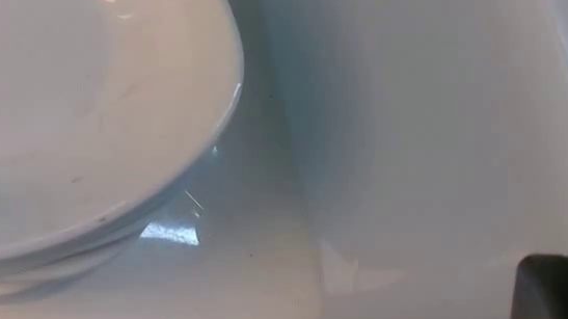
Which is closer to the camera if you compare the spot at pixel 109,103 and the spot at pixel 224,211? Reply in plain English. Comparing how far the spot at pixel 109,103 and the spot at pixel 224,211 are from the camera, the nearer is the spot at pixel 109,103.
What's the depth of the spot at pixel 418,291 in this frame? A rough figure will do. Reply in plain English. In this image, the depth of the spot at pixel 418,291 is roughly 308 millimetres.
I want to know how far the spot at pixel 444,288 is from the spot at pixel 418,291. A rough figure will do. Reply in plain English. Measured in 3D, the distance from the spot at pixel 444,288 to the spot at pixel 418,291 is 13 millimetres.
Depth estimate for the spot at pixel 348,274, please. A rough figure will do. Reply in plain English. Looking through the camera, the spot at pixel 348,274 is about 342 millimetres away.
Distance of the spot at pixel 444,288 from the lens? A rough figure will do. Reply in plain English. The distance between the lens and the spot at pixel 444,288 is 297 millimetres.
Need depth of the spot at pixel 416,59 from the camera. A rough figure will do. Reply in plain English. The distance from the camera to the spot at pixel 416,59 is 300 millimetres.
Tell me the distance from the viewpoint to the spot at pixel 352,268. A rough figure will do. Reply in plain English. Relative to the camera, the spot at pixel 352,268 sits at a depth of 339 millimetres.
